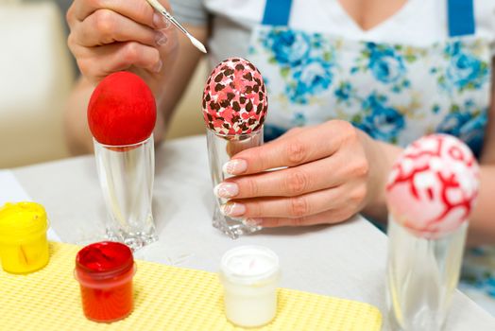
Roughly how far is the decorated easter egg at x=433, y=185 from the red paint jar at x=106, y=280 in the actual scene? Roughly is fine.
0.20m
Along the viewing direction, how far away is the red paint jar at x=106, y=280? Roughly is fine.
0.57m
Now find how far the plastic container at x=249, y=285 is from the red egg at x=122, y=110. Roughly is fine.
0.14m
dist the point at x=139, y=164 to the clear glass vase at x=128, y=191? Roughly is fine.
0.02m
